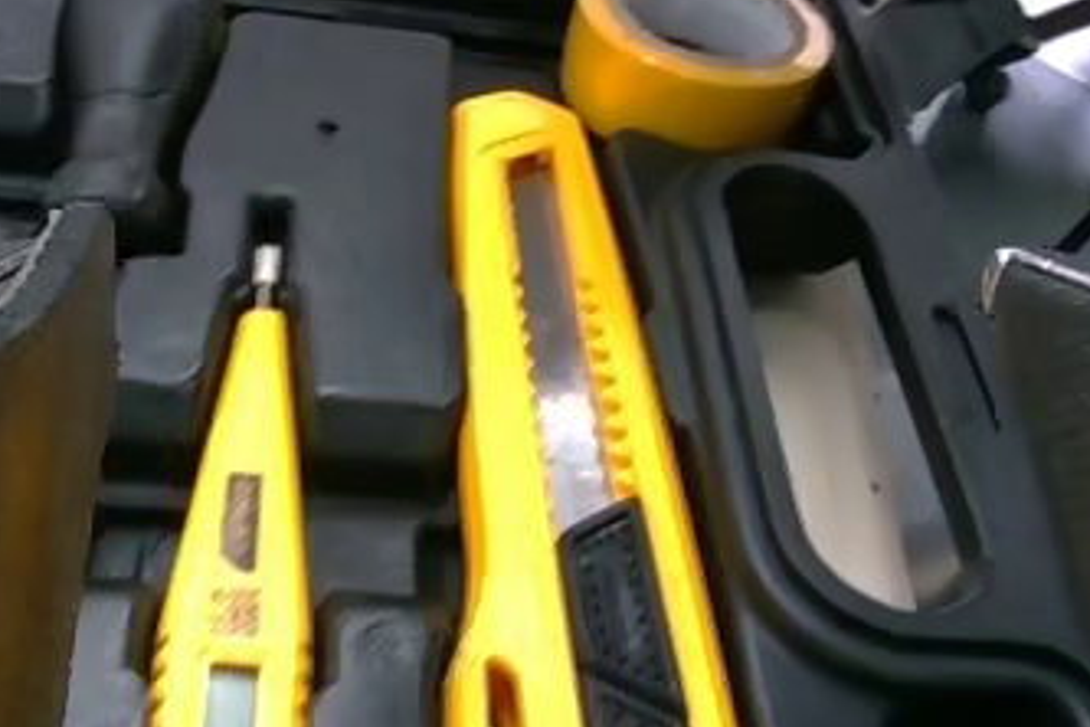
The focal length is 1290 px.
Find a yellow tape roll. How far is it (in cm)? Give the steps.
Pixel: (692, 47)
Opposite edges: (571, 28), (820, 69)
Apparent size = sqrt((820 - 571)^2 + (69 - 28)^2) = 252 px
Physical size ≈ 4.5 cm
Depth = focal length * physical size / apparent size = 1290 * 4.5 / 252 = 23.0 cm
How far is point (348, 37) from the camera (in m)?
0.231
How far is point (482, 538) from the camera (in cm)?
16.7
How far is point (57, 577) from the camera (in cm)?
8.3
